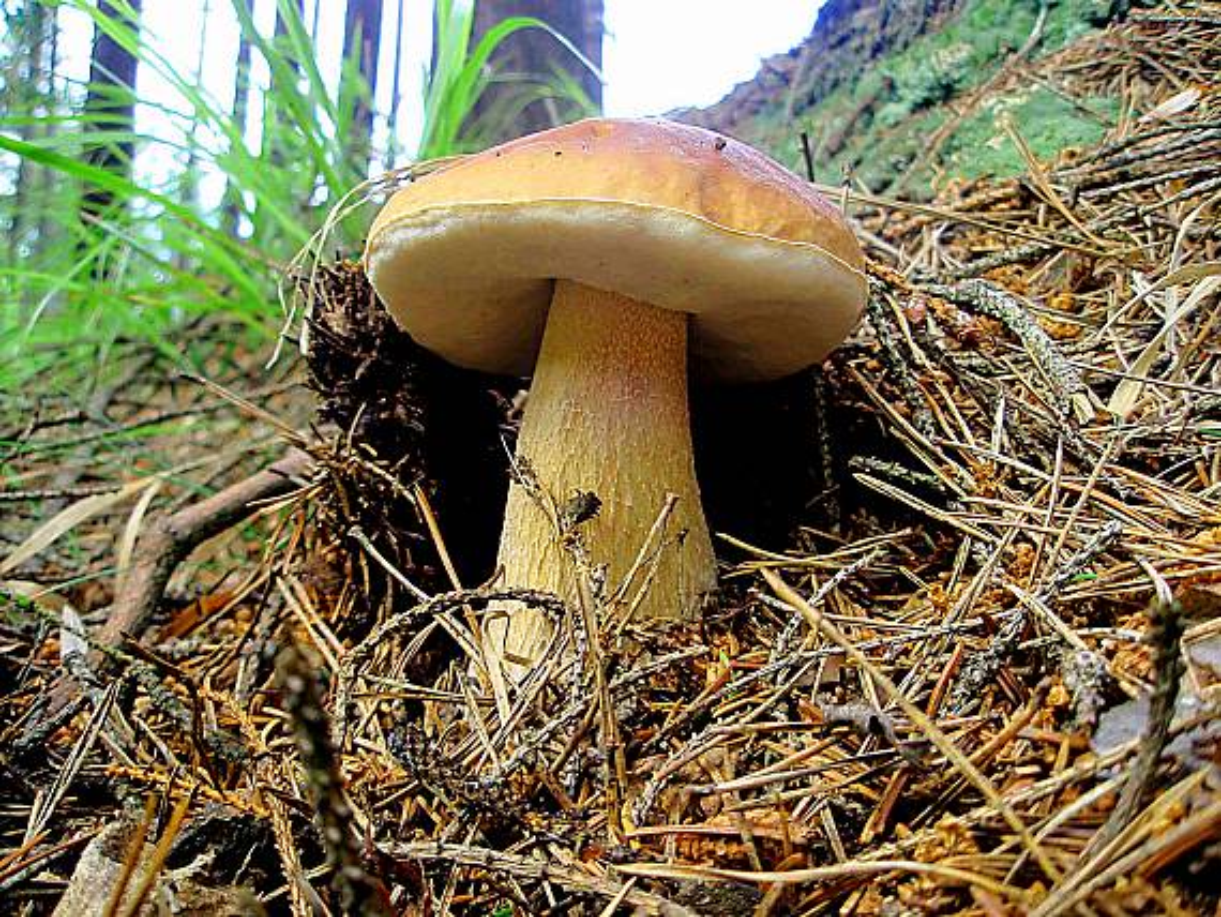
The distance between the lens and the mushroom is 276 mm.
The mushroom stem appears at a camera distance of 275 mm.
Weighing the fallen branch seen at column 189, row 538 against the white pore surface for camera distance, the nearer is the white pore surface.
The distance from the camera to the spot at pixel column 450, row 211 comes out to 236 mm.
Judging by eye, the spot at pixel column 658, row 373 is 281 mm from the camera.
